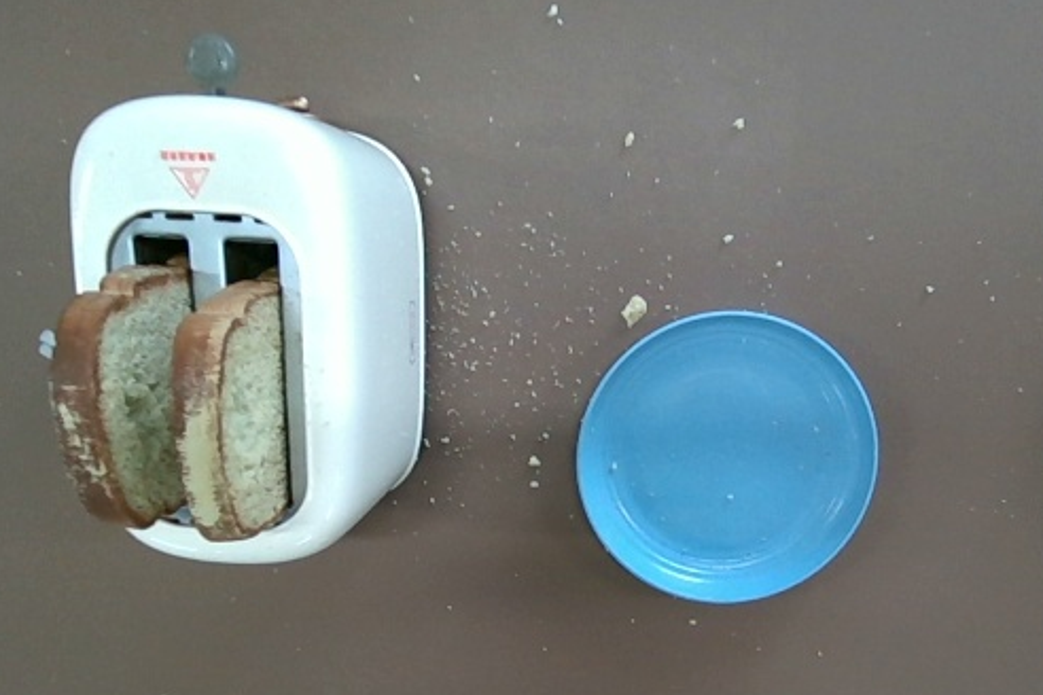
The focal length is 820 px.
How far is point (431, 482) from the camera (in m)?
0.57
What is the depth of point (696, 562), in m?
0.57
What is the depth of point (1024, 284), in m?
0.53
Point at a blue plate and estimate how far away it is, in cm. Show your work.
Pixel: (730, 433)
Opposite edges: (579, 456), (876, 456)
Apparent span = 876 - 579 = 297 px
Physical span ≈ 19.5 cm
Distance = focal length × physical span / apparent span = 820 × 19.5 / 297 = 53.8 cm
